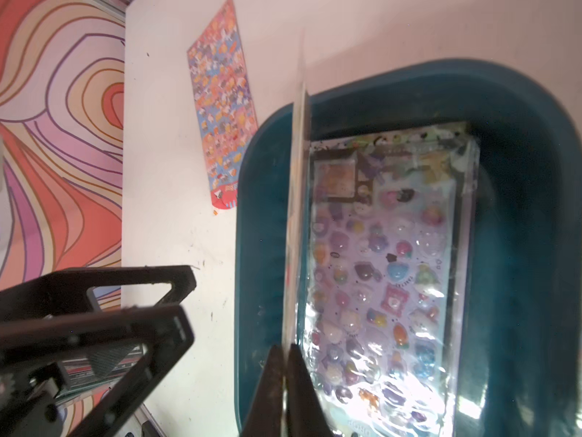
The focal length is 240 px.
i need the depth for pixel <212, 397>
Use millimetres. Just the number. 317
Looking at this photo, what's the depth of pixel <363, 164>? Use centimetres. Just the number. 16.0
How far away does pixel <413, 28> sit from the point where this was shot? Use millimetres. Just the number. 167
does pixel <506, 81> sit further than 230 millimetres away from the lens No
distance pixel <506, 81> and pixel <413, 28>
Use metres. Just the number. 0.101
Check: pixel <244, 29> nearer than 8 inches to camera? No
